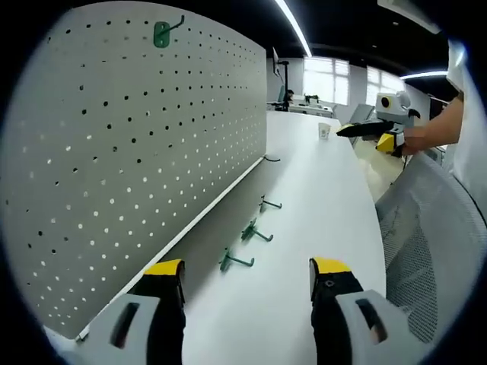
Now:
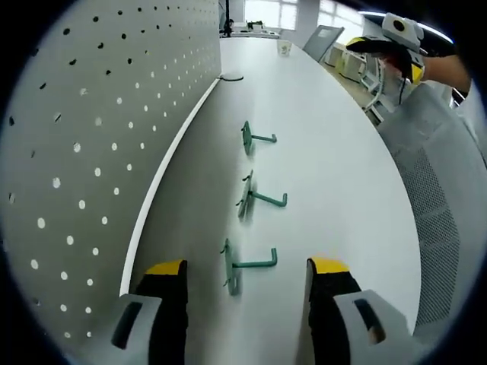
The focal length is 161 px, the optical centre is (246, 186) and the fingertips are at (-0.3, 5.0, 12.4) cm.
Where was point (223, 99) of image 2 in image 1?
[260, 174]
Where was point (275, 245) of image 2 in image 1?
[255, 258]
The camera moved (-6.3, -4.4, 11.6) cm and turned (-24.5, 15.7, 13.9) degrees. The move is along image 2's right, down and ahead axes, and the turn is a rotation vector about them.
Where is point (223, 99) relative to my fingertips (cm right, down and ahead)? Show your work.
Match in image 1: (260, 174)
Lens distortion: too large to triangulate
Depth ≈ 26.1 cm
Right of the camera ≈ -4.2 cm
Down from the camera ≈ -15.8 cm
From the fingertips = (right, down, depth) - fingertips = (-4.2, -15.8, 26.1) - (-0.3, 5.0, 12.4) = (-3.9, -20.8, 13.7) cm
If I closed now, would that point be between the fingertips? no
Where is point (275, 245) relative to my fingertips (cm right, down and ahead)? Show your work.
Match in image 1: (255, 258)
Lens distortion: small
With the camera's turn undone = (255, 258) rotated by (24.5, -15.7, -13.9) degrees = (219, 187)
Shift in y = 187 - 245 = -58 px
Pixels from centre = 187 - 186 = 1 px
Depth = (focal length · move down - pixels from centre · move ahead) / shift = (161 · (-4.4) - 1 · 11.6) / (-58) = (-708.4 - 11.6) / (-58) = -720 / (-58) = 12.4 cm
Right of the camera ≈ 2.4 cm
Down from the camera ≈ 4.8 cm
From the fingertips = (right, down, depth) - fingertips = (2.4, 4.8, 12.4) - (-0.3, 5.0, 12.4) = (2.7, -0.2, 0.0) cm
If I closed now, would that point be between the fingertips? maybe
